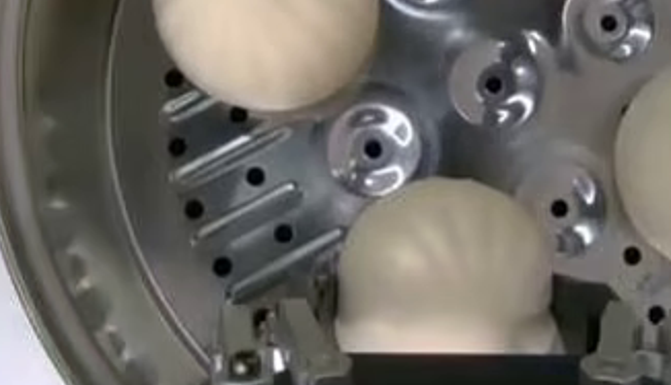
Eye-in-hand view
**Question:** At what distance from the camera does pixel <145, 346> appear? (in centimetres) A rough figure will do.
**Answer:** 22 centimetres

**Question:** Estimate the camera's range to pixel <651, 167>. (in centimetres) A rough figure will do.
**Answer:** 23 centimetres

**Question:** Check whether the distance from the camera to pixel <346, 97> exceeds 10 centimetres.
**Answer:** Yep

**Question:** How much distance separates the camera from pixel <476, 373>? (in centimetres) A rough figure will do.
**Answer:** 16 centimetres

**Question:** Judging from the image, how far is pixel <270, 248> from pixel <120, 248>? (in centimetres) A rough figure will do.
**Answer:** 5 centimetres

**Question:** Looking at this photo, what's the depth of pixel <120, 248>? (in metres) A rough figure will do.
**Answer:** 0.24 metres

